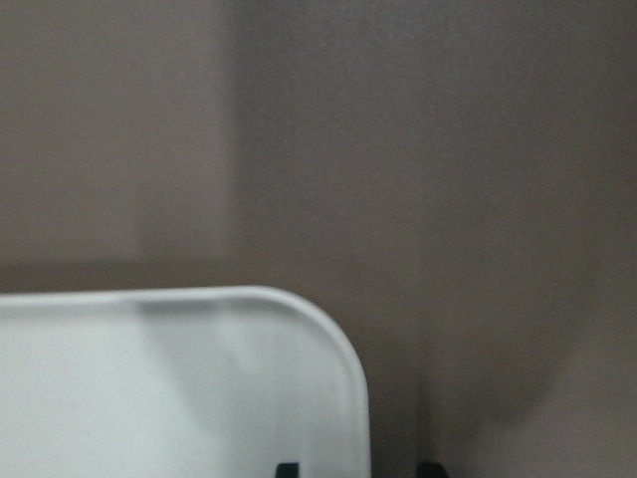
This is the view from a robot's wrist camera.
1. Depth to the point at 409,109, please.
13.9cm
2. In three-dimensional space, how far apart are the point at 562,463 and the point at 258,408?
10.0cm
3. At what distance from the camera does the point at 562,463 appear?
14.8cm
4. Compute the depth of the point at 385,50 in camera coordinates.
13.7cm
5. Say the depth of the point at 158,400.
15.7cm
